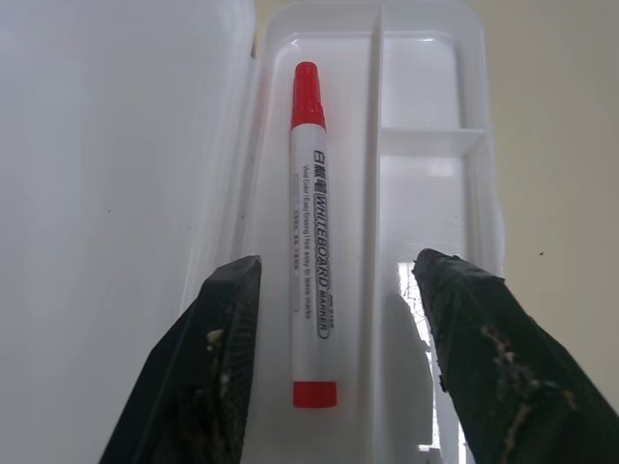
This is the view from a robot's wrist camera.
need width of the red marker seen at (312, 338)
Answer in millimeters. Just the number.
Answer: 11
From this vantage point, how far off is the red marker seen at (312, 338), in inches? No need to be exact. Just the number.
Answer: 4
